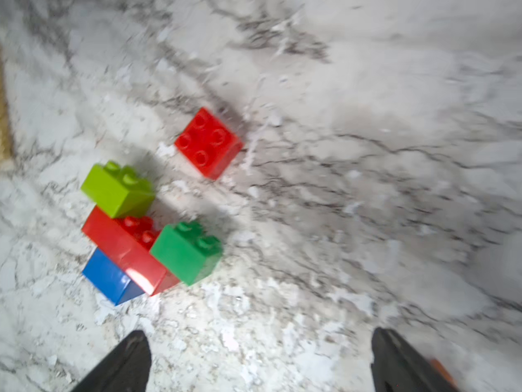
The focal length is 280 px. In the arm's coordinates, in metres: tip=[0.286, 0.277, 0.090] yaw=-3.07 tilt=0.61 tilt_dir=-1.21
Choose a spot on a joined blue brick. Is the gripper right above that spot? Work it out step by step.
Joined blue brick: at (105, 275)
Spot straight below the gripper: (281, 291)
Offset right in the image ~ -0.106 m
Offset up in the image ~ 0.011 m
Image right, in the arm's axes = (cos(yaw), sin(yaw)) = (cos(-3.07), sin(-3.07)) = (-0.997, -0.072)
Image up, in the arm's axes = (-sin(yaw), cos(yaw)) = (0.072, -0.997)
Move = offset right * image right + offset up * image up = -0.106 * (-0.997, -0.072) + 0.011 * (0.072, -0.997) = (0.106, -0.003) m
Goal = tip + move = (0.286, 0.277) + (0.106, -0.003) = (0.392, 0.274) m
Length of the move = sqrt(0.106**2 + (-0.003)**2) = 0.106 m
Lined up (within 0.02 m)? 0.106 >= 0.02, so no
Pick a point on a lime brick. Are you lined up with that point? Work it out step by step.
Lime brick: at (121, 192)
Spot straight below the gripper: (281, 291)
Offset right in the image ~ -0.095 m
Offset up in the image ~ 0.058 m
Image right, in the arm's axes = (cos(yaw), sin(yaw)) = (cos(-3.07), sin(-3.07)) = (-0.997, -0.072)
Image up, in the arm's axes = (-sin(yaw), cos(yaw)) = (0.072, -0.997)
Move = offset right * image right + offset up * image up = -0.095 * (-0.997, -0.072) + 0.058 * (0.072, -0.997) = (0.099, -0.051) m
Goal = tip + move = (0.286, 0.277) + (0.099, -0.051) = (0.385, 0.226) m
Length of the move = sqrt(0.099**2 + (-0.051)**2) = 0.111 m
Lined up (within 0.02 m)? 0.111 >= 0.02, so no
